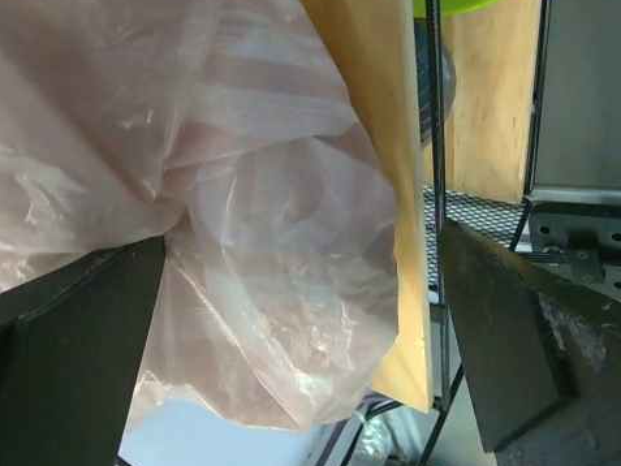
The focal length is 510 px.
(1) Is there a wooden board in view? Answer yes or no.
Solution: yes
